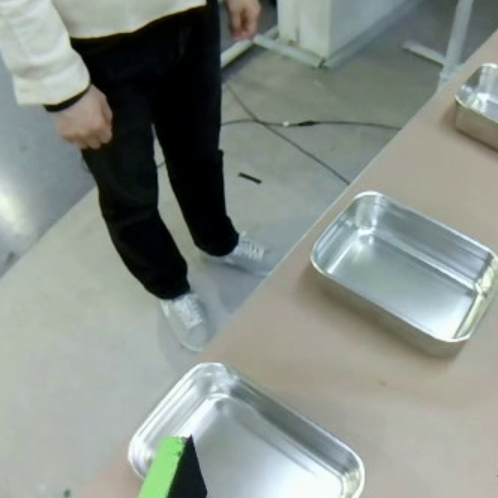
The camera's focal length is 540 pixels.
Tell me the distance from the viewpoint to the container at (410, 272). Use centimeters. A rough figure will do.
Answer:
60 centimetres
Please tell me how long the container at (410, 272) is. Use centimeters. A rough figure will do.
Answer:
19 centimetres
